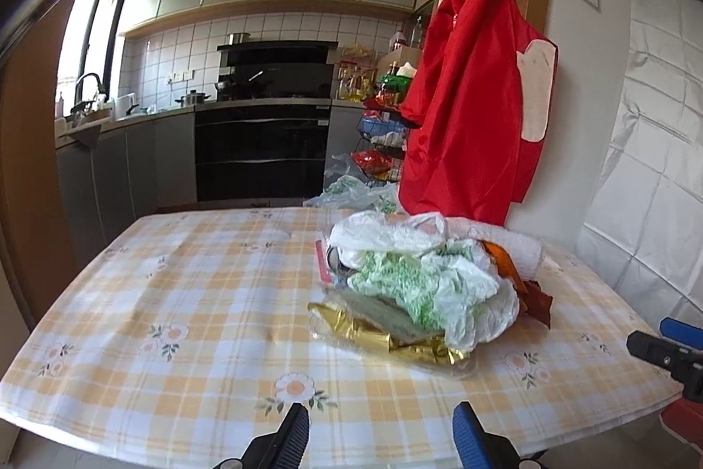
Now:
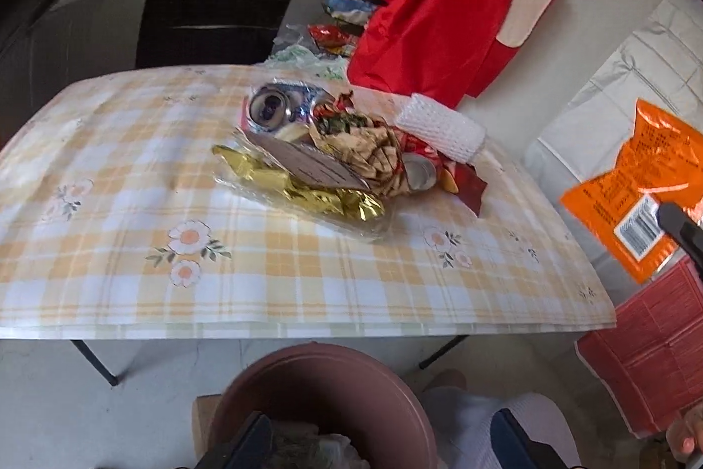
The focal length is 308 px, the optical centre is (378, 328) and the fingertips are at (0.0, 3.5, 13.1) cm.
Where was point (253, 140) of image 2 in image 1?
[345, 299]
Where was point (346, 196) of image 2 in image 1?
[435, 343]
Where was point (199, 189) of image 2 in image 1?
[296, 342]
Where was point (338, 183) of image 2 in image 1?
[428, 333]
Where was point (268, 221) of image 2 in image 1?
[365, 370]
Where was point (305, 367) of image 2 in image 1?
out of view
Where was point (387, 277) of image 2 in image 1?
[479, 409]
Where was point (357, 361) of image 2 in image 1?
out of view
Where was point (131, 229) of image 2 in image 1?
[237, 378]
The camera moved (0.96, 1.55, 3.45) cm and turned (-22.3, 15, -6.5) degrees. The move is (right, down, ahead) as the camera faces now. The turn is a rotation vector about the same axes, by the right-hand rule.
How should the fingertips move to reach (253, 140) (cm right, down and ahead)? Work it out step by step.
Match in image 1: (345, 299)
Lens distortion: too large to triangulate
Depth ≈ 18.1 cm
Right of the camera ≈ -9.2 cm
Down from the camera ≈ -13.7 cm
Offset = (right, down, depth) - fingertips = (-9.2, -13.7, 18.1) - (0.0, 3.5, 13.1) = (-9.2, -17.2, 5.0) cm
If I closed now, would that point be between the fingertips? no
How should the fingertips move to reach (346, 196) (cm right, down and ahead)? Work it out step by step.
Match in image 1: (435, 343)
Lens distortion: too large to triangulate
Depth ≈ 22.3 cm
Right of the camera ≈ -2.5 cm
Down from the camera ≈ -10.2 cm
Offset = (right, down, depth) - fingertips = (-2.5, -10.2, 22.3) - (0.0, 3.5, 13.1) = (-2.5, -13.7, 9.2) cm
If I closed now, would that point be between the fingertips? no
